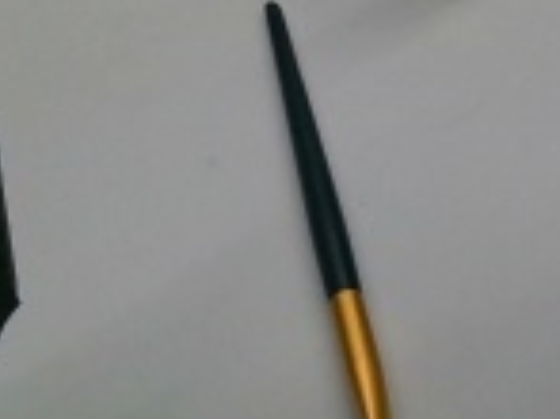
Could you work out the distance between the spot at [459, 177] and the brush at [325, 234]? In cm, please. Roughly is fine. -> 4 centimetres
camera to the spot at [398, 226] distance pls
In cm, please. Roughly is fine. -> 19 centimetres
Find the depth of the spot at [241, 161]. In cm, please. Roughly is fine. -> 21 centimetres
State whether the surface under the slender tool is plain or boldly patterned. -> The surface is plain.
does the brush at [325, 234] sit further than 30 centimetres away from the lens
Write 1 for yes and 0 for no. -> 0
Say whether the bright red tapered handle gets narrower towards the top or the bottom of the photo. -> Towards the top, but it's dark greenish-black, not red
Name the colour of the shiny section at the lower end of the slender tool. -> Gold
